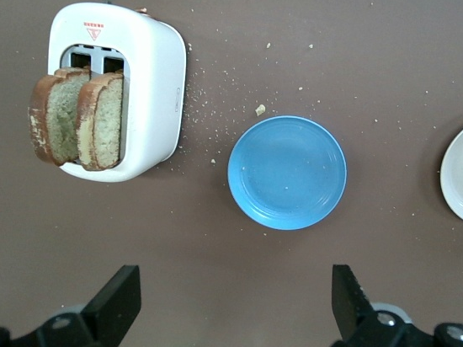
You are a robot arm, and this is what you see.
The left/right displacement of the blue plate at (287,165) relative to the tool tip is 6.0 cm to the right.
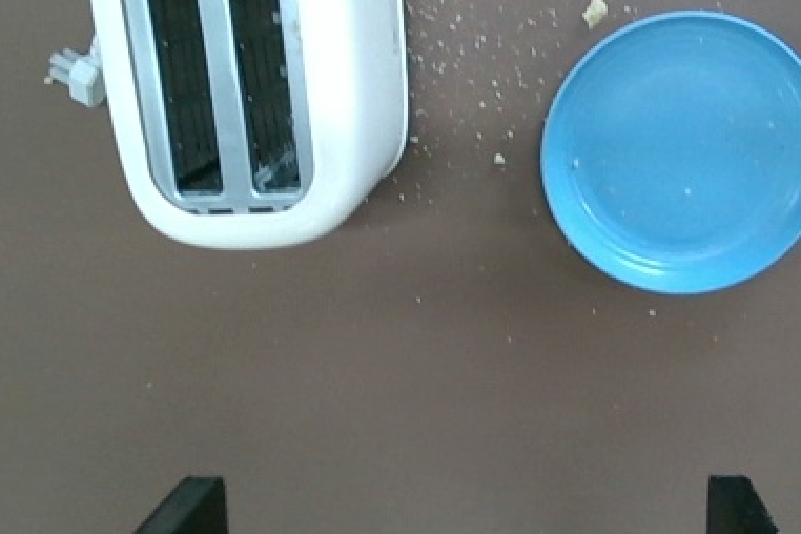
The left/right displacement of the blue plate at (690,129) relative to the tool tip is 12.7 cm to the right.
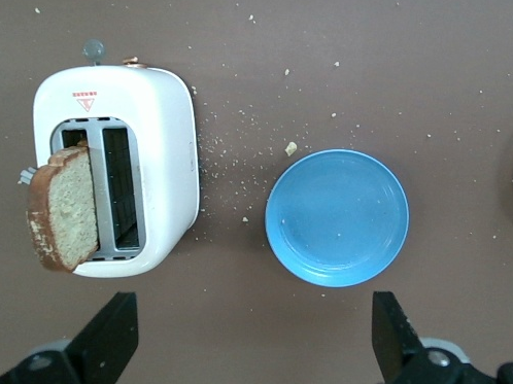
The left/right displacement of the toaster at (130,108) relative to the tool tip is 13.8 cm to the left.
